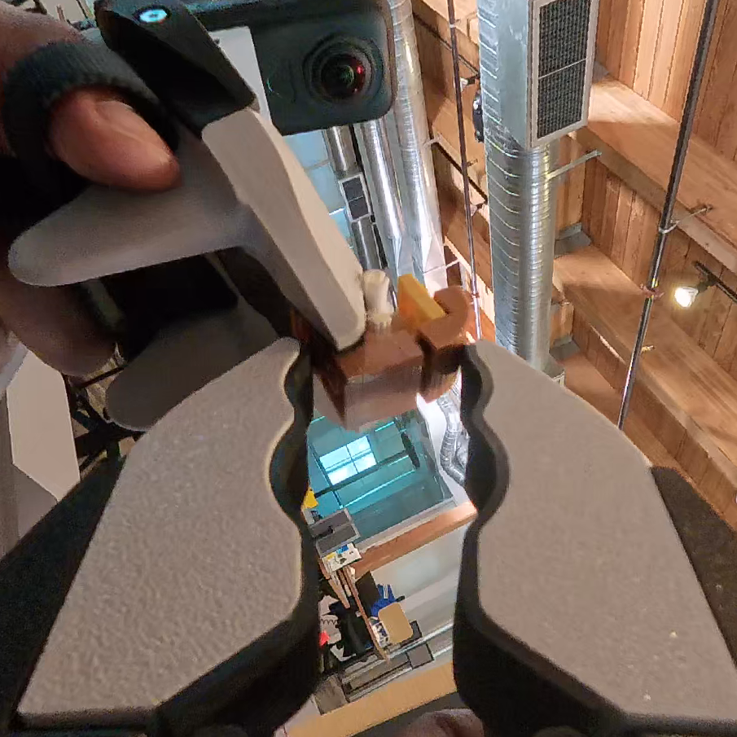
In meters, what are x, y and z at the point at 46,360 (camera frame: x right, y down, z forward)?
(-0.082, -0.001, 0.171)

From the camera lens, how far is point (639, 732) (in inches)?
2.36

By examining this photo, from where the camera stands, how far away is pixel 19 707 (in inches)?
2.45

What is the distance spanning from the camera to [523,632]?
69mm

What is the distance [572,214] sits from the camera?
15.170ft

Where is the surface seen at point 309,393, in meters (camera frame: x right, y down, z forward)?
(-0.011, 0.005, 0.124)

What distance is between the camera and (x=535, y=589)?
7.4 cm

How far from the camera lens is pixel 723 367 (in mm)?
3833

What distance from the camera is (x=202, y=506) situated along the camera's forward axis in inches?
3.37

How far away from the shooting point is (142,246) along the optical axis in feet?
0.427

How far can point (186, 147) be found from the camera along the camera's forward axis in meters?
0.146
